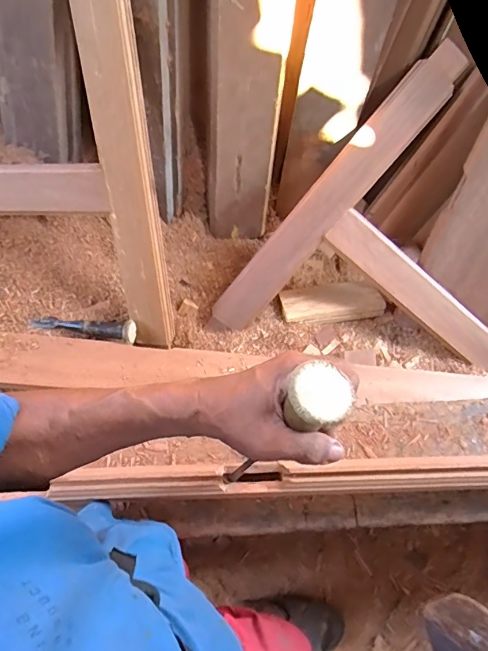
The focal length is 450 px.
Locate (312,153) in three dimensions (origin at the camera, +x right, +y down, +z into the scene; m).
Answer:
(0.142, -0.355, 0.922)

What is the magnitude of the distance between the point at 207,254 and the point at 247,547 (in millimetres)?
765

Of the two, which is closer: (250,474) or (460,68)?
(250,474)

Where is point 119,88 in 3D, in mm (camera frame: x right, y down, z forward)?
(-197, -375, 705)

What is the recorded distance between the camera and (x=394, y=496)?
638 millimetres

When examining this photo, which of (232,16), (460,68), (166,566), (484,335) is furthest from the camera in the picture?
(484,335)

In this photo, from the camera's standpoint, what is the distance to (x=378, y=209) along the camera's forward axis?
3.422 feet

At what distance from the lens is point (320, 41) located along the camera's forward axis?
0.76 m

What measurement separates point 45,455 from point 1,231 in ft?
2.27

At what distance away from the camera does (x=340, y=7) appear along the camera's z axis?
2.335ft

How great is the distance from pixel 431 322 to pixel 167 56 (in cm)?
72.3

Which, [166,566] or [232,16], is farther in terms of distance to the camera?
[232,16]

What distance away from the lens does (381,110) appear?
81.8cm

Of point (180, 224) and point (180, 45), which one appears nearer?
point (180, 45)

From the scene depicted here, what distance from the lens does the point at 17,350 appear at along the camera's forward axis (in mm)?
842

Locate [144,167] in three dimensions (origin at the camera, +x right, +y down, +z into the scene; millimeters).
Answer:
(-168, -266, 752)

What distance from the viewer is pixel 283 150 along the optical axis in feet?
3.07

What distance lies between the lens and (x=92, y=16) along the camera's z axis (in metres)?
0.66

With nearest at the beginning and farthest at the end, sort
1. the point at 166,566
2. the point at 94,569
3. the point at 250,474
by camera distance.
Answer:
the point at 94,569
the point at 166,566
the point at 250,474

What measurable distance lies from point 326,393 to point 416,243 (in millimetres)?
903

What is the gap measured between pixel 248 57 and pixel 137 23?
0.18 m

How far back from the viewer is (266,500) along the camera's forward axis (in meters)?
0.64

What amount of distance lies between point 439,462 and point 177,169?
708mm
